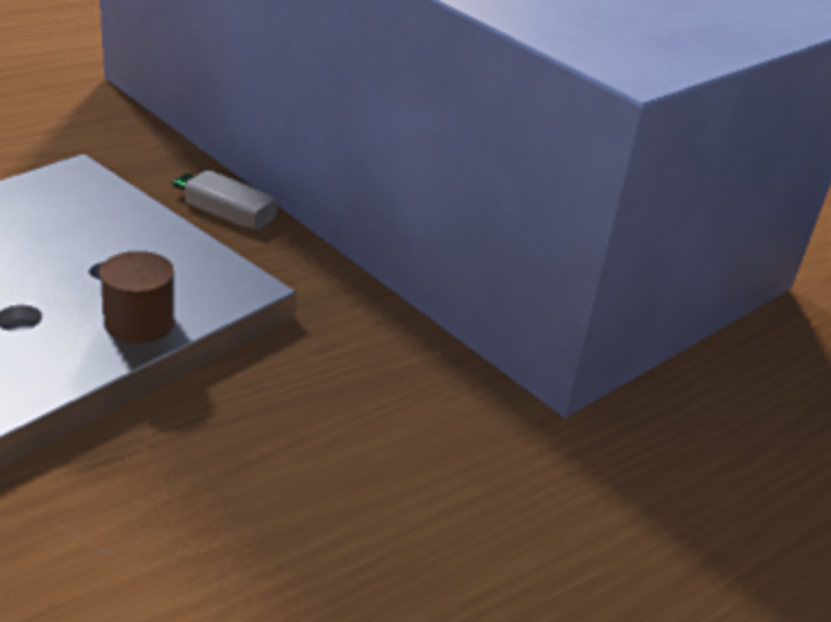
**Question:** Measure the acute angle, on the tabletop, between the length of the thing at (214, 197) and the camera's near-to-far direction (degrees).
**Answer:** 65 deg

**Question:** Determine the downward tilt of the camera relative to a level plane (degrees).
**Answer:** 35 deg

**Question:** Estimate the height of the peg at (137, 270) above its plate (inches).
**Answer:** 0.6 inches

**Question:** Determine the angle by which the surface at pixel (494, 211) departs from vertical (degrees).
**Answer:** 0 deg

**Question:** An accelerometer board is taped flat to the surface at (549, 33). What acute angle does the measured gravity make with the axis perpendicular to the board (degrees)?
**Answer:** 0 deg

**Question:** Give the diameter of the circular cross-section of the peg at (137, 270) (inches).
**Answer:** 0.7 inches

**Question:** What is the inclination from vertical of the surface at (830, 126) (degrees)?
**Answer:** 0 deg

